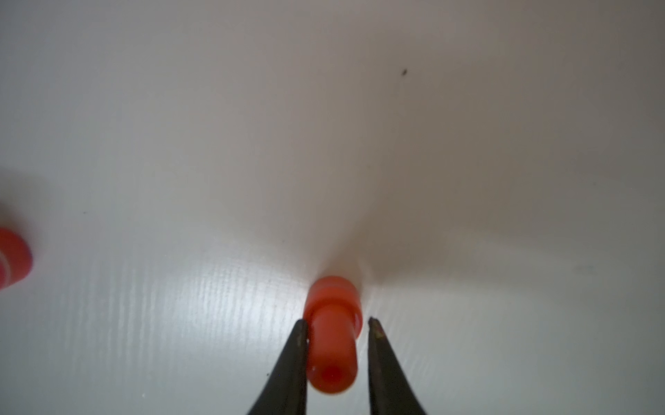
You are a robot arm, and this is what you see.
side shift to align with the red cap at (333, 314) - Left by 0.2 cm.
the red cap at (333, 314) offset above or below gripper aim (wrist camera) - Up by 1.0 cm.
